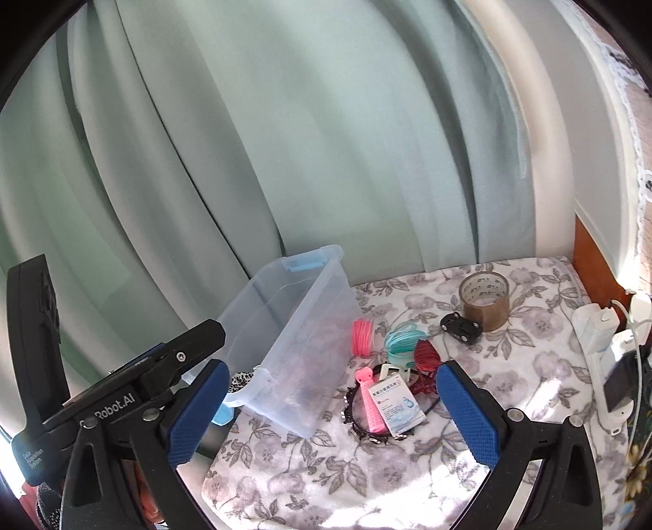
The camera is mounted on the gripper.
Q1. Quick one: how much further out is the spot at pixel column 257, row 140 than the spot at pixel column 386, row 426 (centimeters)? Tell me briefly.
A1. Around 7.2 centimeters, I think.

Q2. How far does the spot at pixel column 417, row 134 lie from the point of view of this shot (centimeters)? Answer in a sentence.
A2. That's 29.3 centimeters.

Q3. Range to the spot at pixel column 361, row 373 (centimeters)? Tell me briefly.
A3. Close to 36.3 centimeters.

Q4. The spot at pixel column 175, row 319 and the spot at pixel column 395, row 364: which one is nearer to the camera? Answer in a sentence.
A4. It looks like the spot at pixel column 395, row 364 is nearer.

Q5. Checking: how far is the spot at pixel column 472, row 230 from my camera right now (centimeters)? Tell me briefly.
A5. About 39.5 centimeters.

